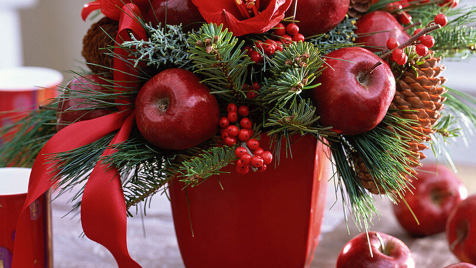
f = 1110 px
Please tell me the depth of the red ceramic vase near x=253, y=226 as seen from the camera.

91.0 centimeters

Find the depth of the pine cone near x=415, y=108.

87.0 centimeters

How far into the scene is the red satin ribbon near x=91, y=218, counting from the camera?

85.5 centimeters

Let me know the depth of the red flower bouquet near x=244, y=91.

84.8 centimeters

